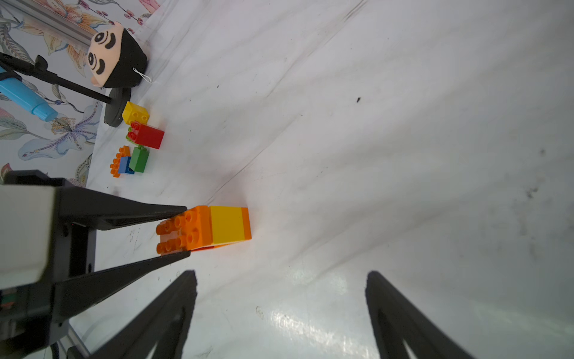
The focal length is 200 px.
<question>Which is the more faraway one, the thin orange plate at pixel (246, 222) or the spot at pixel (326, 202)?
A. the spot at pixel (326, 202) B. the thin orange plate at pixel (246, 222)</question>
<answer>B.</answer>
<question>Give me the depth of the spot at pixel (448, 235).
A. 8.4 cm B. 12.5 cm C. 18.5 cm</question>
<answer>B.</answer>
<question>How big is the depth gap between the spot at pixel (129, 91) and the spot at pixel (241, 216)?
A. 53.2 cm B. 27.8 cm</question>
<answer>B.</answer>
<question>How much distance separates the camera from the spot at pixel (326, 89)?
A. 19.0 cm B. 31.6 cm</question>
<answer>A.</answer>
<question>From the camera's point of view, which is nearer: the spot at pixel (418, 259) or the spot at pixel (235, 236)?
A. the spot at pixel (418, 259) B. the spot at pixel (235, 236)</question>
<answer>A.</answer>
<question>Please determine how far apart the spot at pixel (241, 216) and the thin orange plate at pixel (246, 222) are.</question>
<answer>0.8 cm</answer>
